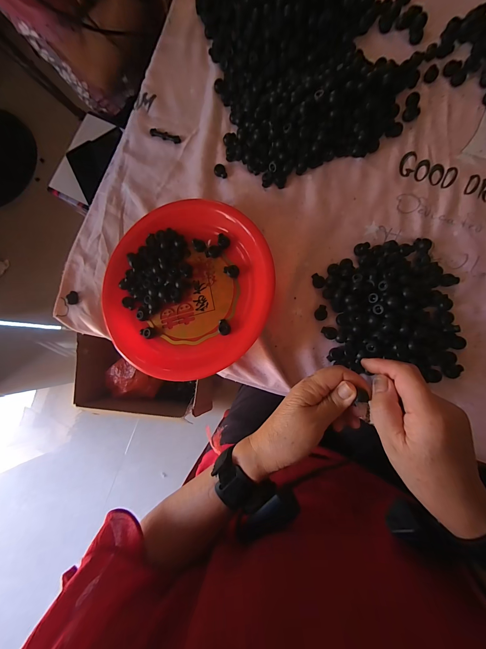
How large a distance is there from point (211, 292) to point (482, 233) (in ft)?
1.27

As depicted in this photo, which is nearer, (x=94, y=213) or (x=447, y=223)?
(x=447, y=223)

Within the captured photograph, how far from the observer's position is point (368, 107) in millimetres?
370

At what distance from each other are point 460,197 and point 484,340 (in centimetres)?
20.6

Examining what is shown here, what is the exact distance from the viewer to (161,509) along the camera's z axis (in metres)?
0.29

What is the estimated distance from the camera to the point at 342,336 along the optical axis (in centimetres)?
36.8

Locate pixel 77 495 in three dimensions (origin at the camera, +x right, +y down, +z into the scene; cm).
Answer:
(-57.5, 59.5, 89.7)

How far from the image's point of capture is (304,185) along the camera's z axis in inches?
15.69

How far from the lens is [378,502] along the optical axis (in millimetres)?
316

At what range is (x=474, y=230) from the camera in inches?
14.18

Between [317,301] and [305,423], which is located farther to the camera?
[317,301]

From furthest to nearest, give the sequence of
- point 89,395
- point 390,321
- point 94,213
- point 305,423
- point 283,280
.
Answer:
point 89,395 → point 94,213 → point 283,280 → point 390,321 → point 305,423

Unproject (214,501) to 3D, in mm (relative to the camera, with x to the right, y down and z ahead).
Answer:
(-30, 188, 273)

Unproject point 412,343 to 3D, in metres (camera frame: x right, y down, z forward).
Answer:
(0.228, 0.025, 0.347)

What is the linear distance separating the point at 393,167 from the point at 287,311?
0.864 ft

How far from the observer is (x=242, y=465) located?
0.27 metres

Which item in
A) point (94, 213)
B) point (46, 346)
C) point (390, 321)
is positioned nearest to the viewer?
point (390, 321)

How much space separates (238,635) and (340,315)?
13.19 inches

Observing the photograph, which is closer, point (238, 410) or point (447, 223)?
point (447, 223)

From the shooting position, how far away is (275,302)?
39.4 centimetres

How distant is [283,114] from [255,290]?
0.852 ft

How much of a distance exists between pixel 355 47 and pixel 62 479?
1359 millimetres

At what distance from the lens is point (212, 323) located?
0.38 meters
